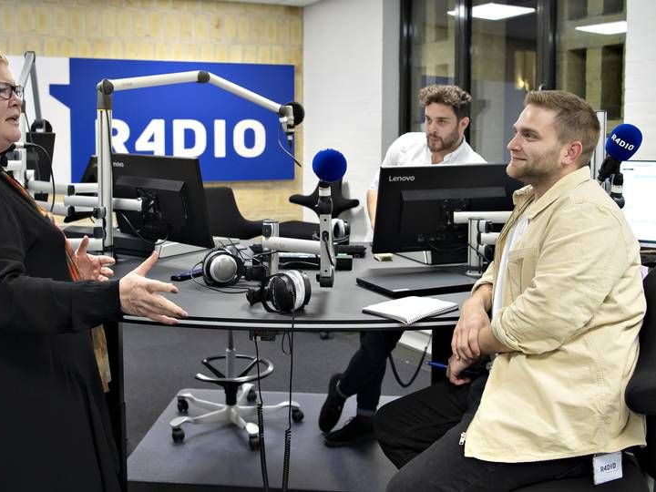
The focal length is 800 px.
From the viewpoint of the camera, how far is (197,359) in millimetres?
4949

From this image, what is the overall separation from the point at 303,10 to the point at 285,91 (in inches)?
26.1

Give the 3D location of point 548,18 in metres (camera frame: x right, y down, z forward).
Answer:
(1.23, -1.27, 4.50)

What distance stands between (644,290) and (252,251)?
1.43m

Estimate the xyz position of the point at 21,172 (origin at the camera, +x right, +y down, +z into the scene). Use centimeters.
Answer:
(-122, -29, 314)

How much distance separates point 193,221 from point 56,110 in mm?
3146

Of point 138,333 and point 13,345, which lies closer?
point 13,345

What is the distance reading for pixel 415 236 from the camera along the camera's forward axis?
288 centimetres

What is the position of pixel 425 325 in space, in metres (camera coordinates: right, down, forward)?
(0.27, 0.22, 2.21)

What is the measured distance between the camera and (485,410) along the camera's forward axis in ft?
6.24

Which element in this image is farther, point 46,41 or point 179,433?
point 46,41

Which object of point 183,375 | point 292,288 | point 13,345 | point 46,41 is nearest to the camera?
point 13,345

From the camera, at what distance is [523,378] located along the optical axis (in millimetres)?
1900

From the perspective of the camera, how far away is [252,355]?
16.0ft

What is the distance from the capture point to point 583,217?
6.26ft

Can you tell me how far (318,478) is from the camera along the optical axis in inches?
124

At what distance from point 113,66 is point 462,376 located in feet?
13.9

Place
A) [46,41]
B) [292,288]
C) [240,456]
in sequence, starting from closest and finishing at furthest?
[292,288] < [240,456] < [46,41]

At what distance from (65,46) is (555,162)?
441 cm

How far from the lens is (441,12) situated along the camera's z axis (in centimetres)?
544

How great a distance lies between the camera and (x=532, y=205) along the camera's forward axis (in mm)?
2112

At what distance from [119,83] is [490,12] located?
2907 millimetres

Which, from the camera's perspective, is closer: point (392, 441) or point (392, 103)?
point (392, 441)
